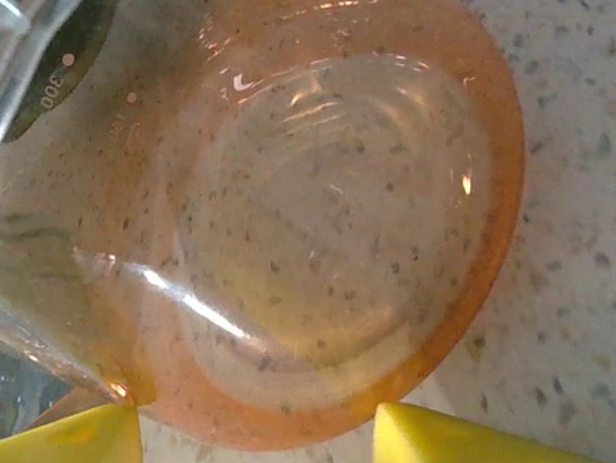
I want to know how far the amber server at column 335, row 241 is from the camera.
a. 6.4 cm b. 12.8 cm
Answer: b. 12.8 cm
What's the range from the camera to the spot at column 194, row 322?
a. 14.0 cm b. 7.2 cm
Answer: a. 14.0 cm
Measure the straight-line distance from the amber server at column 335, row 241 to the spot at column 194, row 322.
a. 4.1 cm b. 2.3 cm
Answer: a. 4.1 cm
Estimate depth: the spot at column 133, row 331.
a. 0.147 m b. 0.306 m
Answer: a. 0.147 m
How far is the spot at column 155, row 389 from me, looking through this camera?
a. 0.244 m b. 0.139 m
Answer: b. 0.139 m
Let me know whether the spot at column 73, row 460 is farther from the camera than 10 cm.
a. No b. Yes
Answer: a. No
